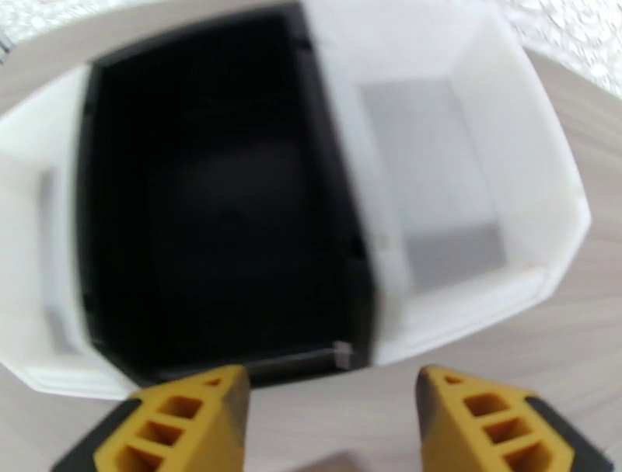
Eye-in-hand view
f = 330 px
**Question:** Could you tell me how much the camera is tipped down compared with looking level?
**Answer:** approx. 82 deg

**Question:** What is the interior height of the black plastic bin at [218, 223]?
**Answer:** approx. 3.0 inches

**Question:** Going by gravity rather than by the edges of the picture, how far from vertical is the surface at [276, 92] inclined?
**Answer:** approx. 6 deg

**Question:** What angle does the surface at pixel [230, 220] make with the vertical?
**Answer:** approx. 90 deg

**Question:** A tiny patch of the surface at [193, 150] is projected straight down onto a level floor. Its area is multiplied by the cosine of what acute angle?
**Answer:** approx. 0 deg

